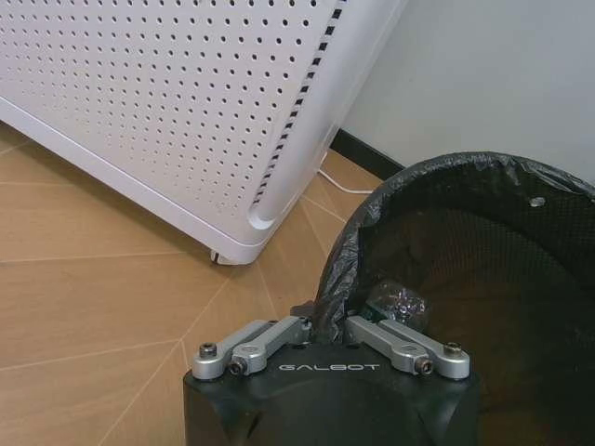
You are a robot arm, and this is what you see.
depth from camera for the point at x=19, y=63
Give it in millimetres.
460
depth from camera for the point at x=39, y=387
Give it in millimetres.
389
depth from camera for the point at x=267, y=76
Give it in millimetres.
349
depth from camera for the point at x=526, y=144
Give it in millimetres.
781
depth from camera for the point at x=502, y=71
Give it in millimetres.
727
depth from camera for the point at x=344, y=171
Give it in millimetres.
900
